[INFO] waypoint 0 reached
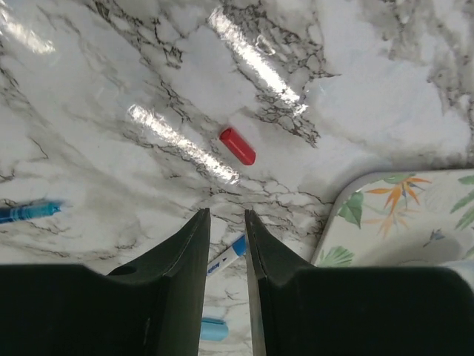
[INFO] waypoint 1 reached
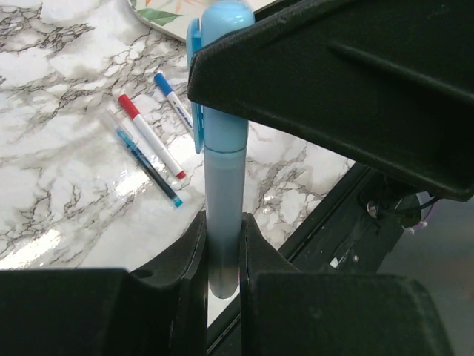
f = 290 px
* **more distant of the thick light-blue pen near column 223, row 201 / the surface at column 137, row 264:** surface at column 137, row 264
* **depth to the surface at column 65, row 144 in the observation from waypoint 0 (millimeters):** 184
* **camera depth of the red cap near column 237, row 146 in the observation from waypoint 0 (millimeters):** 207
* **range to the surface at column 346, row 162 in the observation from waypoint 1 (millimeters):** 515
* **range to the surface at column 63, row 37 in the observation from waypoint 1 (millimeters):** 342
